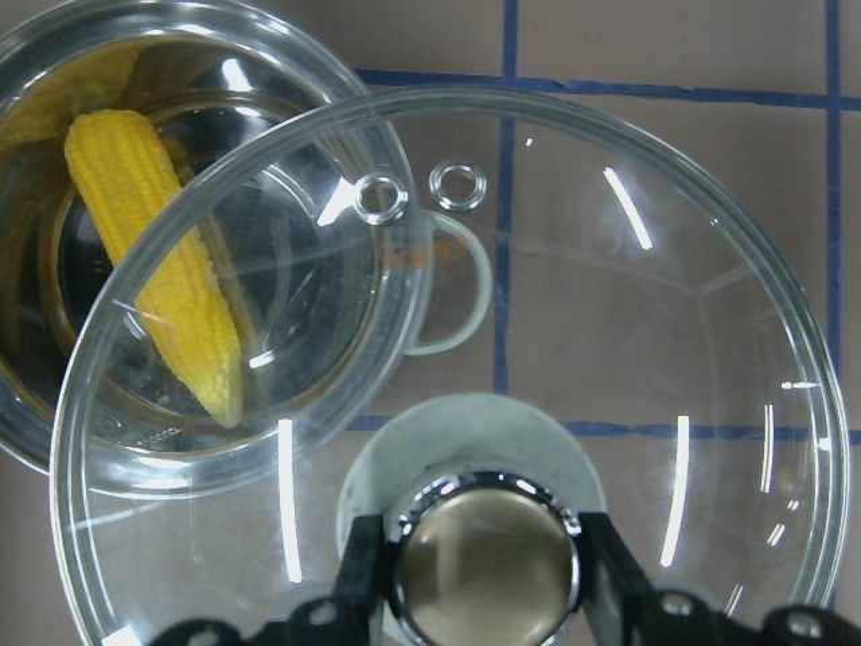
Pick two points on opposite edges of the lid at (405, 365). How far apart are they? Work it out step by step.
Real size ≈ 22.9 cm
Opposite edges: (70, 366), (828, 364)
Apparent size = √((828 − 70)² + (366 − 364)²) = 758 px
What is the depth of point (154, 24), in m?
0.30
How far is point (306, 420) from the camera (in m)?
0.30
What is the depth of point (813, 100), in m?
0.45
